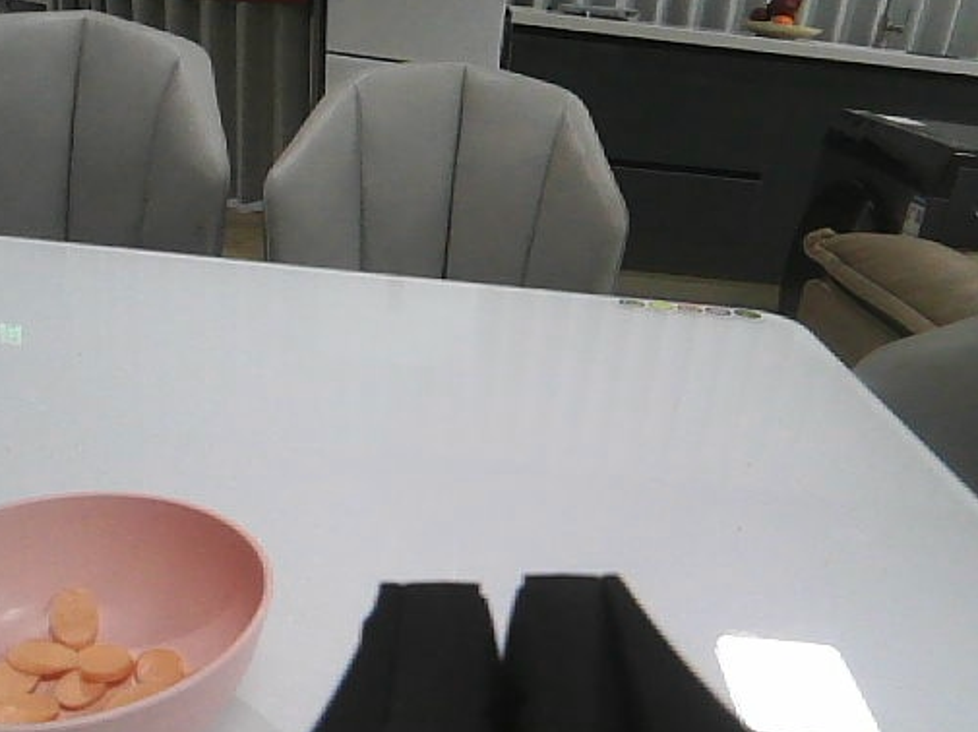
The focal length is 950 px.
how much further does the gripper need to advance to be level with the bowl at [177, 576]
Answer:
about 0.243 m
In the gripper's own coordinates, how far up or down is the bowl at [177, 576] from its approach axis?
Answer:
down: 0.139 m
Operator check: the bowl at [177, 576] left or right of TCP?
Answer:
left
